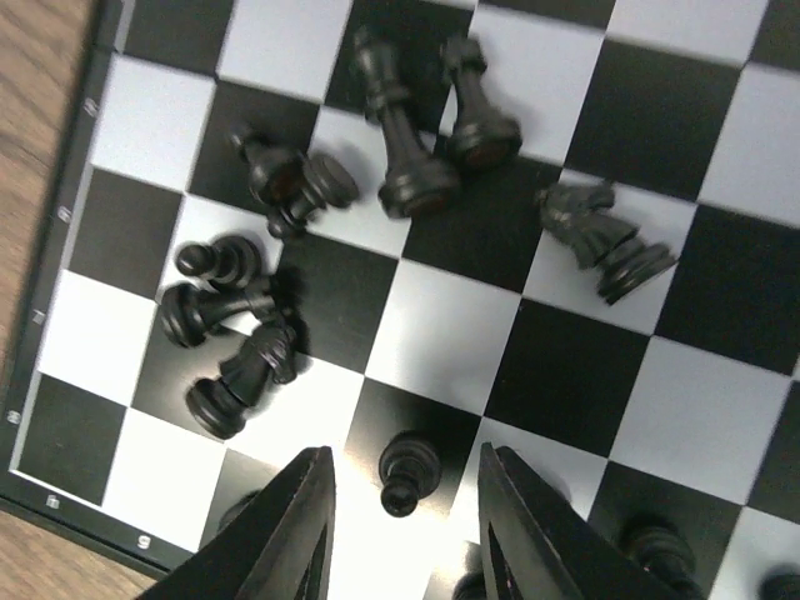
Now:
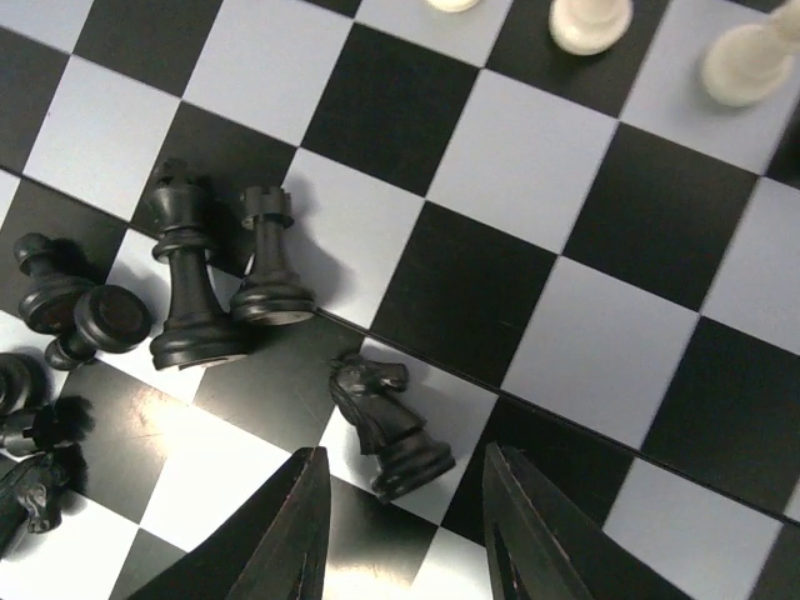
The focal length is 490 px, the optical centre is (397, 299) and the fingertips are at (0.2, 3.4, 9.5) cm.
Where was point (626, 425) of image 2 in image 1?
out of view
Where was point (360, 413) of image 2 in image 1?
[578, 229]
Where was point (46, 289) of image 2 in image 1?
[268, 160]
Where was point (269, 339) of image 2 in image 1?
[469, 186]
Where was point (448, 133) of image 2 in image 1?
out of view
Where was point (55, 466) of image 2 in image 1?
[287, 328]
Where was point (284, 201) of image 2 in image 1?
[478, 49]
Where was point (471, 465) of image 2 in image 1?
[677, 273]
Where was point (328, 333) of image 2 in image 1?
[526, 172]
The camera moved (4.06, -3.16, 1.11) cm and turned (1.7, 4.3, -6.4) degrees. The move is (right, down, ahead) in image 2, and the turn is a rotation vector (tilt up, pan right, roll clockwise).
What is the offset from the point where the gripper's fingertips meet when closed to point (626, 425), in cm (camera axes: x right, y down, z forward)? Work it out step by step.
In image 1: out of view, so can't triangulate
Depth: about 10.3 cm
Right of the camera = (x - centre x) * depth / focal length = (626 - 397) * 10.3 / 490 = 4.8 cm
Down from the camera = (y - centre y) * depth / focal length = (425 - 299) * 10.3 / 490 = 2.6 cm
Offset = (right, down, depth) - fingertips = (4.8, 2.6, 10.3) - (0.2, 3.4, 9.5) = (4.6, -0.8, 0.8) cm
Between the fingers? maybe
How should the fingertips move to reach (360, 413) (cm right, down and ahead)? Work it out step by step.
In image 1: (578, 229)
Lens distortion: small
Without the rotation = (578, 229) rotated by (-1.7, -4.3, 6.4) degrees = (542, 263)
Shift in x = 542 - 360 = 182 px
Pixels from centre = 542 - 397 = 145 px
Depth = (focal length * move right - pixels from centre * move ahead) / shift = (490 * 4.06 - 145 * 1.11) / 182 = (1989.4 - 160.95) / 182 = 1828.45 / 182 = 10.0 cm
Right of the camera = (x - centre x) * depth / focal length = (360 - 397) * 10.0 / 490 = -0.8 cm
Down from the camera = (y - centre y) * depth / focal length = (413 - 299) * 10.0 / 490 = 2.3 cm
Offset = (right, down, depth) - fingertips = (-0.8, 2.3, 10.0) - (0.2, 3.4, 9.5) = (-1.0, -1.1, 0.5) cm
Between the fingers? maybe
